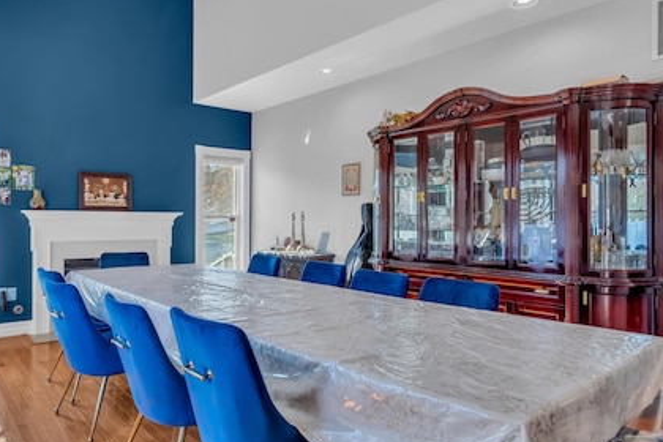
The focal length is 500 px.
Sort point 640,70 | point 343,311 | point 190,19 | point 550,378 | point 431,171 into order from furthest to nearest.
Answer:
1. point 190,19
2. point 431,171
3. point 640,70
4. point 343,311
5. point 550,378

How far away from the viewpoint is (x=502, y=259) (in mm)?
3570

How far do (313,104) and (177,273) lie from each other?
2.84 m

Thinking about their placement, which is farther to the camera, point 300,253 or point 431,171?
point 300,253

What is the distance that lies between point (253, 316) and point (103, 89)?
13.6ft

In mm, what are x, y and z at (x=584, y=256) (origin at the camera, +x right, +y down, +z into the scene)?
(1516, 214, 3196)

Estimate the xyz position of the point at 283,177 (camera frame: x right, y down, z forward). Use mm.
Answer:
(-601, -526, 6034)

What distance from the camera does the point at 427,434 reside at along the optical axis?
1203 mm

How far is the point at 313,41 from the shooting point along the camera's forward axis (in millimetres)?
4242

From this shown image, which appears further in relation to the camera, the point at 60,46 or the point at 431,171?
the point at 60,46

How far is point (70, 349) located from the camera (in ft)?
8.20

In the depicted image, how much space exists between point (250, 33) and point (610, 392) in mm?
4516

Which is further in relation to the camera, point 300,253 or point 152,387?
point 300,253

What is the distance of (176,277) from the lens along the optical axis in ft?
11.0

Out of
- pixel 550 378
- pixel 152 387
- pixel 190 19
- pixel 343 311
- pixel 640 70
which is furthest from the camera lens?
pixel 190 19

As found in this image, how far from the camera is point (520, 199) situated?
3.51 metres

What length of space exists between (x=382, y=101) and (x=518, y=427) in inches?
163

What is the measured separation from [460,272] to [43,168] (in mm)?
4052

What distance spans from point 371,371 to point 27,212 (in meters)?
4.46

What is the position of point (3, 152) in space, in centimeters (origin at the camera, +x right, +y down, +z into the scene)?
(-314, -66, 453)

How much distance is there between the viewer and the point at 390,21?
142 inches

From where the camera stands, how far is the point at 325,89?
5.44 m

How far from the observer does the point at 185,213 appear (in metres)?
5.91
